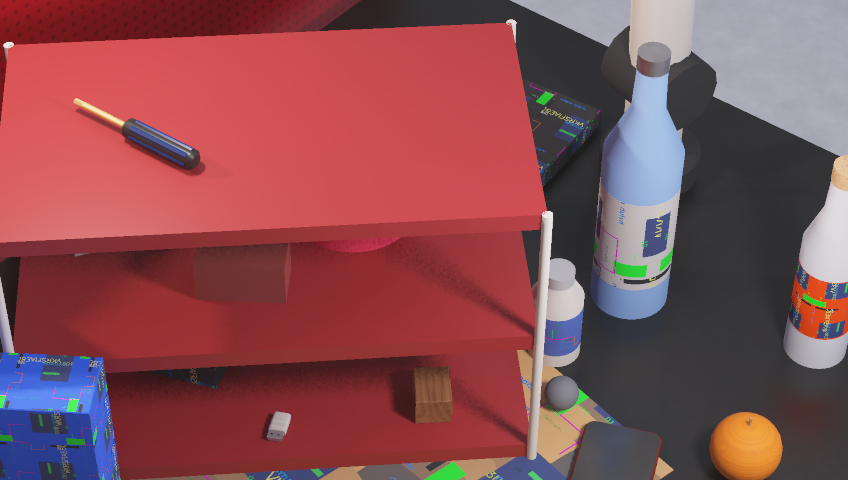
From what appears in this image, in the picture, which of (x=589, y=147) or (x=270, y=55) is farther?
(x=589, y=147)

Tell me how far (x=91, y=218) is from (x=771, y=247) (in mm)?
751

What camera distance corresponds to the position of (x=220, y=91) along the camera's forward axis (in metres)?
1.771

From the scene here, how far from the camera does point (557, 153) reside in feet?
7.027

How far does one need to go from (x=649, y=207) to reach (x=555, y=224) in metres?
0.214

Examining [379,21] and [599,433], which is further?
[379,21]

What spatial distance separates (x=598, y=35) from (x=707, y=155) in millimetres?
1712

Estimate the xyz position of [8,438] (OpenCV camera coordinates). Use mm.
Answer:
(-343, 164, 1685)

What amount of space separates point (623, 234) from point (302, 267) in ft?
1.036

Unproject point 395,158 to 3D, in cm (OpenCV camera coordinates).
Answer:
(-2.4, -6.8, 170.9)

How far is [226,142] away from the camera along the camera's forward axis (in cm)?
172.2

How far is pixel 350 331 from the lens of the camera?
175.9 cm

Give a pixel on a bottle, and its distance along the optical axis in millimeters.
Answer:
(638, 197), 1885 millimeters

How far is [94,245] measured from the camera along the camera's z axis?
5.384ft

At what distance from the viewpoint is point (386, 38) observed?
1828mm

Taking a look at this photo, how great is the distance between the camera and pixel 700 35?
3862 mm

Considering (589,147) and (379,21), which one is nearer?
(589,147)

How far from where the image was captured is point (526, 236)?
2.080 meters

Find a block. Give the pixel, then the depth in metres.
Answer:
(243,273), 1.760 metres
